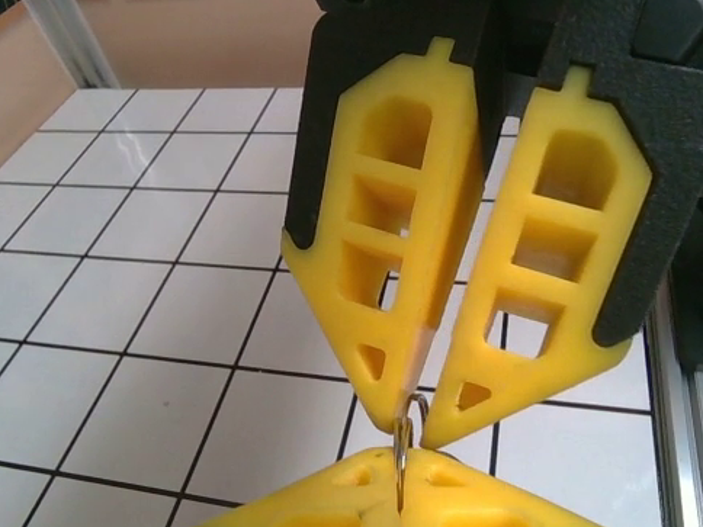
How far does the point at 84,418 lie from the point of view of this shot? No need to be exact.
~44 centimeters

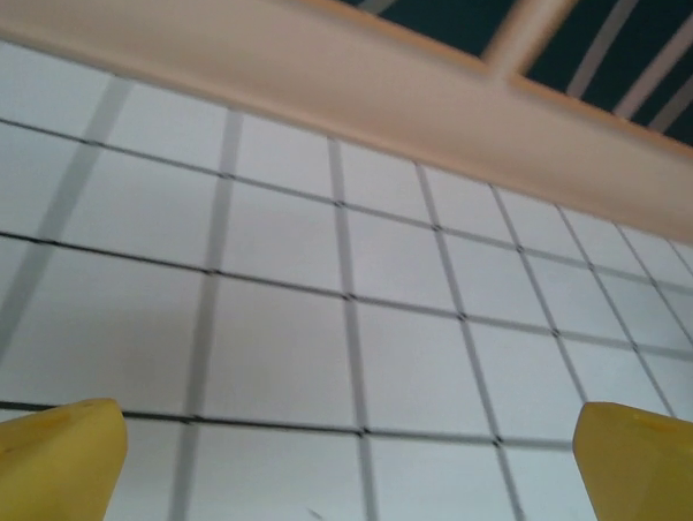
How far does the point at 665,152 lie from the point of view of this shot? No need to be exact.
~56 centimeters

